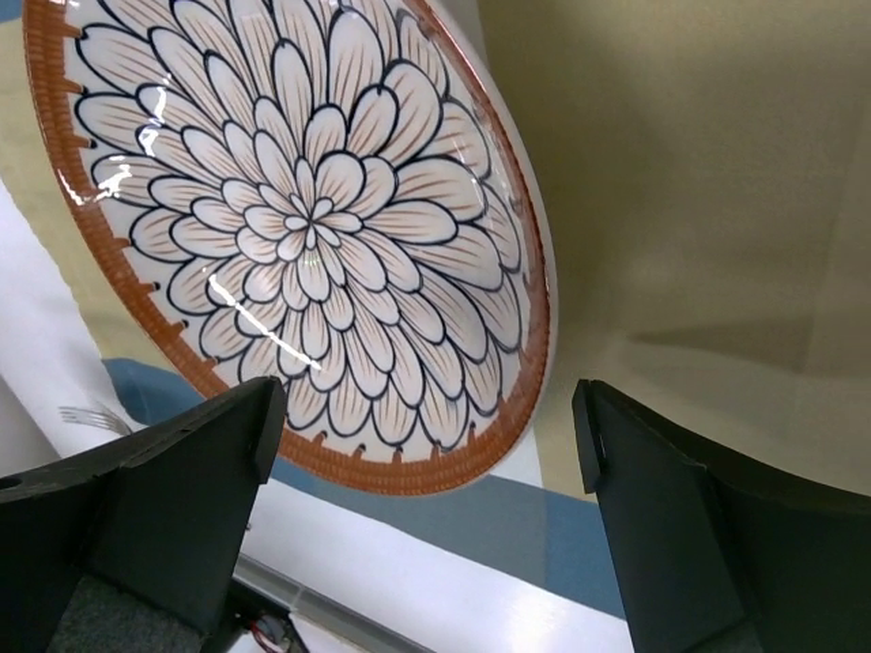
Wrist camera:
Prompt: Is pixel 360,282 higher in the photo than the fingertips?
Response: yes

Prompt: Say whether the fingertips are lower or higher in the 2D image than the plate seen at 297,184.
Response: lower

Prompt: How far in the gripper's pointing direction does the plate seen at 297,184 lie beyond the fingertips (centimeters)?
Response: about 8 centimeters

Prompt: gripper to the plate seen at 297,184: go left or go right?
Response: left

